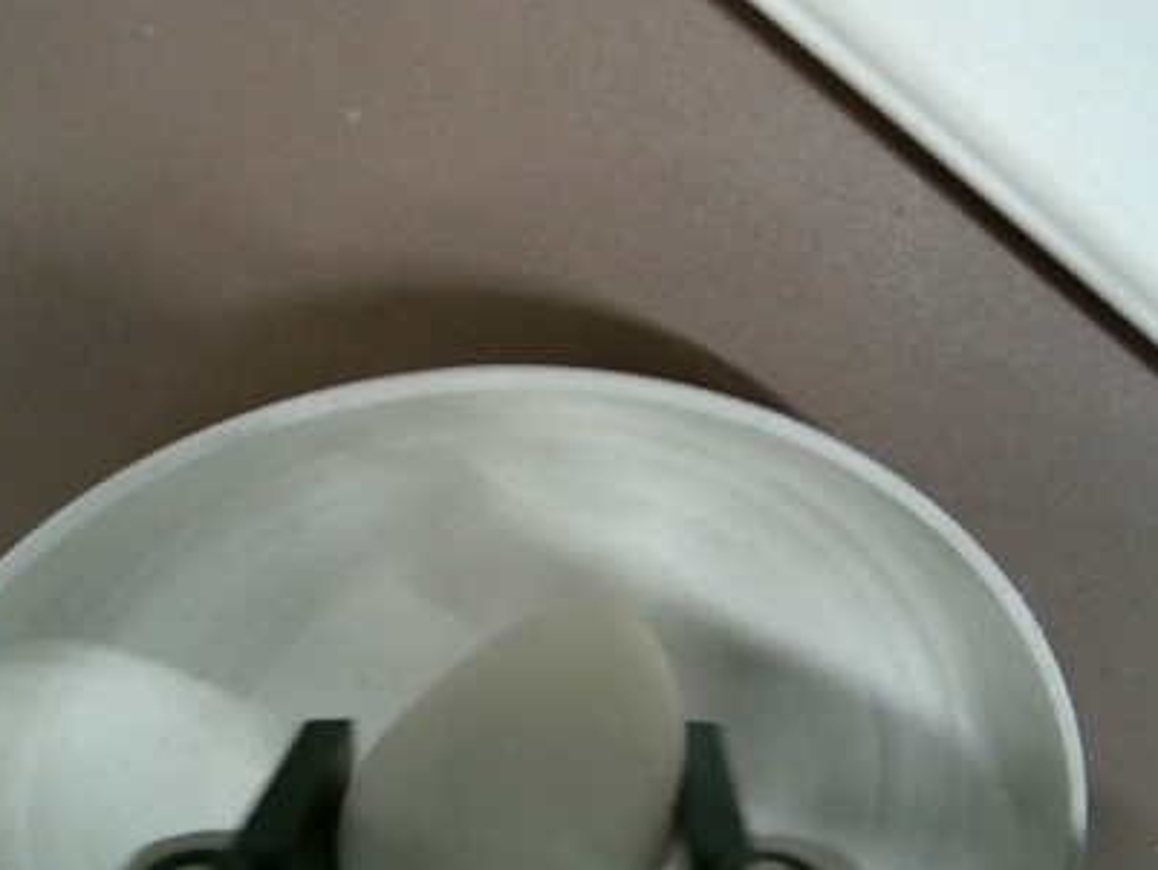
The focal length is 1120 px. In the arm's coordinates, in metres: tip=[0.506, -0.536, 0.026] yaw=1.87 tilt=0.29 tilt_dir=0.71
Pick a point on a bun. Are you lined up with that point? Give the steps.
Bun: at (512, 839)
Where the gripper would land: (507, 826)
Error right in the picture ≈ -0.001 m
Error up in the picture ≈ 0.018 m
Picture right, in the arm's axes = (cos(yaw), sin(yaw)) = (cos(1.87), sin(1.87)) = (-0.295, 0.956)
Picture up, in the arm's axes = (-sin(yaw), cos(yaw)) = (-0.956, -0.295)
Move = error right × picture right + error up × picture up = -0.001 × (-0.295, 0.956) + 0.018 × (-0.956, -0.295) = (-0.017, -0.006) m
New position = tip + move = (0.506, -0.536) + (-0.017, -0.006) = (0.489, -0.542) m
Length of the move = √((-0.017)² + (-0.006)²) = 0.018 m
Lined up (within 0.02 m)? 0.018 < 0.02, so yes
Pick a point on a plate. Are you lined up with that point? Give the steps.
Plate: at (859, 565)
Where the gripper would land: (507, 826)
Error right in the picture ≈ 0.056 m
Error up in the picture ≈ 0.031 m
Picture right, in the arm's axes = (cos(yaw), sin(yaw)) = (cos(1.87), sin(1.87)) = (-0.295, 0.956)
Picture up, in the arm's axes = (-sin(yaw), cos(yaw)) = (-0.956, -0.295)
Move = error right × picture right + error up × picture up = 0.056 × (-0.295, 0.956) + 0.031 × (-0.956, -0.295) = (-0.046, 0.044) m
New position = tip + move = (0.506, -0.536) + (-0.046, 0.044) = (0.460, -0.492) m
Length of the move = √((-0.046)² + 0.044²) = 0.064 m
Lined up (within 0.02 m)? 0.064 ≥ 0.02, so no
